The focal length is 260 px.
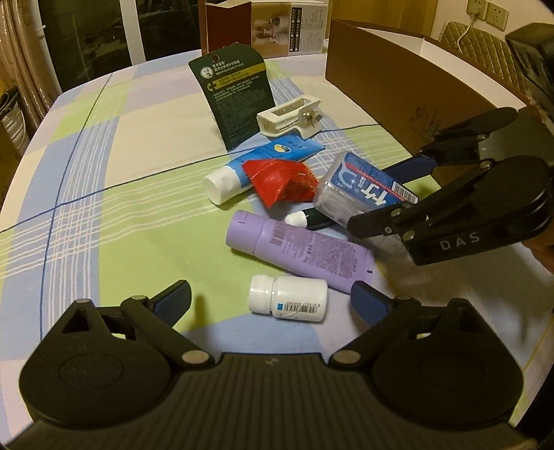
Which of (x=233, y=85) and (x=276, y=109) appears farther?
(x=276, y=109)

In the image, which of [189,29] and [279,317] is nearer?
[279,317]

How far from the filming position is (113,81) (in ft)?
1.407

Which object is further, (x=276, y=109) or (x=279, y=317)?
(x=276, y=109)

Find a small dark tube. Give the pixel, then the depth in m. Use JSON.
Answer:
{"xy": [305, 219], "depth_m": 0.197}

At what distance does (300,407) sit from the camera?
4.4cm

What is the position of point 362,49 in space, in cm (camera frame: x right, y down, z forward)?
(12.6, -23.8, 28.6)

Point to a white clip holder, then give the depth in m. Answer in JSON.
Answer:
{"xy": [289, 115], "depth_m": 0.268}

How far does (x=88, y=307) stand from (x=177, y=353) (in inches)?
1.70

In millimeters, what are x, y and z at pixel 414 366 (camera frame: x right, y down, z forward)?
(36, 37, 50)

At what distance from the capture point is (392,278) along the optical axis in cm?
18.1

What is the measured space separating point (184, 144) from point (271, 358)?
27.2 centimetres

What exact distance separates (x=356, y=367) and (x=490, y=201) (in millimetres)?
93

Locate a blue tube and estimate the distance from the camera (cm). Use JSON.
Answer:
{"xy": [254, 157], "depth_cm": 23.0}

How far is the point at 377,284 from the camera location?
17.8 centimetres

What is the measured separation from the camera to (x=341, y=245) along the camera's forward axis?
0.185 meters

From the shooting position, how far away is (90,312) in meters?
0.071

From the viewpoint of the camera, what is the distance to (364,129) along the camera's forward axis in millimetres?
307

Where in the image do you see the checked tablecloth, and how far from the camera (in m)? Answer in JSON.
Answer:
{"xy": [114, 215], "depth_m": 0.215}

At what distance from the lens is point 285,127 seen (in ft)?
0.905

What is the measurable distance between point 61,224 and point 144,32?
162.7 cm

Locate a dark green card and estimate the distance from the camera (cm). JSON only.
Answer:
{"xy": [239, 93], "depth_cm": 25.6}

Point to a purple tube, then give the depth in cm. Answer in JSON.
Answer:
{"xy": [301, 249], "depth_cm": 17.4}
